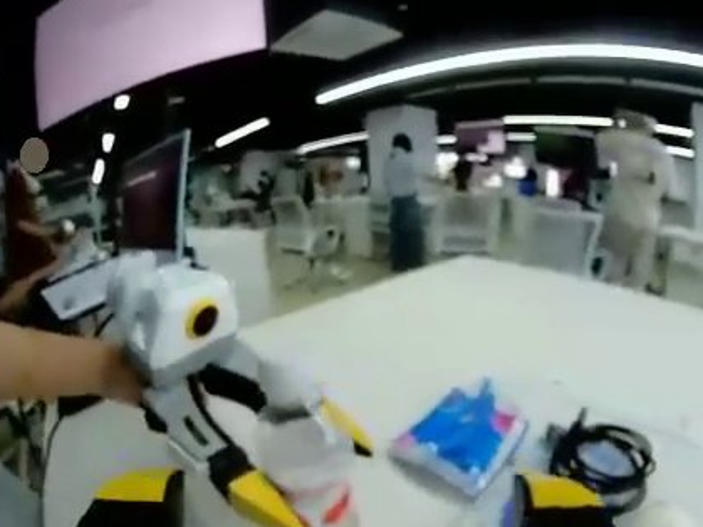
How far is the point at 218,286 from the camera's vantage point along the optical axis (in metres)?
0.209

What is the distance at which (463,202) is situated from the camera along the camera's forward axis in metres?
2.811

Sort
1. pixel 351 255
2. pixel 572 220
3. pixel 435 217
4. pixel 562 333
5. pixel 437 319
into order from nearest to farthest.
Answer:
1. pixel 562 333
2. pixel 437 319
3. pixel 572 220
4. pixel 435 217
5. pixel 351 255

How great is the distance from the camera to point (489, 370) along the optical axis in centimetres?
44.7

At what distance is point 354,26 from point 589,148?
7.460ft

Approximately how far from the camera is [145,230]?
650mm

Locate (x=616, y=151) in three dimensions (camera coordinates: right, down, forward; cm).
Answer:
(173.0, -82.0, 179.1)

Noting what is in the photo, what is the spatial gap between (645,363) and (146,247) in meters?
0.934

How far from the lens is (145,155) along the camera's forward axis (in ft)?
2.187

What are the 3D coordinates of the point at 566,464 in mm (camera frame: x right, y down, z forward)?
(193, 167, 234)

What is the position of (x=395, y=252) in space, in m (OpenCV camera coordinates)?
(0.453, -0.118, 3.697)

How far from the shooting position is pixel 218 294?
20.7 centimetres

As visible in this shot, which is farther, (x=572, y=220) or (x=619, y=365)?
(x=572, y=220)

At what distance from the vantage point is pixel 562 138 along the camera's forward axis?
261.1cm

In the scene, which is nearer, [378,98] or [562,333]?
[562,333]

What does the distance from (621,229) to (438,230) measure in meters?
1.510

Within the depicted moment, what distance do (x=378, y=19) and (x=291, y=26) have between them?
2.490ft

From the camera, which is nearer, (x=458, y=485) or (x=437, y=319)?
(x=458, y=485)

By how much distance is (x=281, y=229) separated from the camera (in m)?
3.394

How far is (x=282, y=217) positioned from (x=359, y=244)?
1367 millimetres

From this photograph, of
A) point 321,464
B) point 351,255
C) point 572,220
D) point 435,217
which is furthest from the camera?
point 351,255

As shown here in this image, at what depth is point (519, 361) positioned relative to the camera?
45.9 centimetres

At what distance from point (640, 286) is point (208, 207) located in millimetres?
5638
